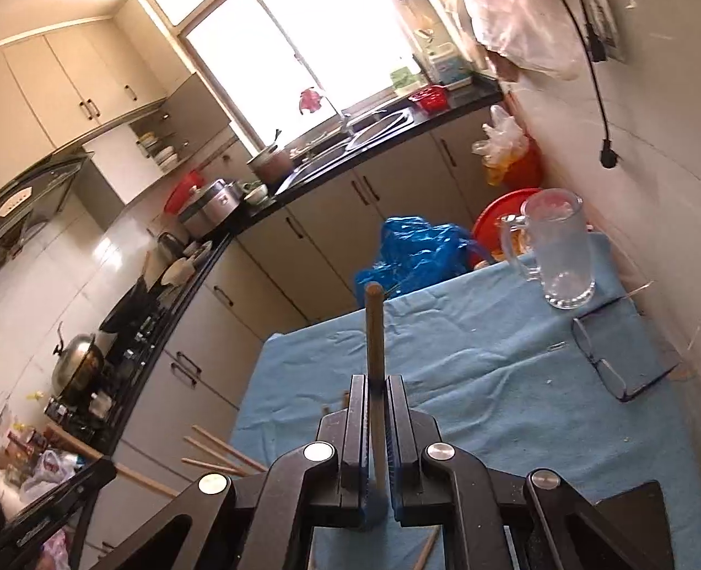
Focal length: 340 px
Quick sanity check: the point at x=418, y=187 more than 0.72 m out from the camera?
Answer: Yes
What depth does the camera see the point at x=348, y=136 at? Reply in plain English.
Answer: The range from the camera to the point at x=348, y=136 is 1.72 m.
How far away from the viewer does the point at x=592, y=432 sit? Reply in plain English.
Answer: The distance from the camera to the point at x=592, y=432 comes out to 0.27 m.
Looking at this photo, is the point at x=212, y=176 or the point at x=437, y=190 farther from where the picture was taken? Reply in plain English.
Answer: Between the point at x=437, y=190 and the point at x=212, y=176, the one that lies farther from the camera is the point at x=212, y=176.
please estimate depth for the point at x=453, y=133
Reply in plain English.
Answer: The range from the camera to the point at x=453, y=133 is 1.22 m.
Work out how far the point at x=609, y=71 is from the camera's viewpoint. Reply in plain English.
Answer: The photo places the point at x=609, y=71 at a depth of 0.31 m.
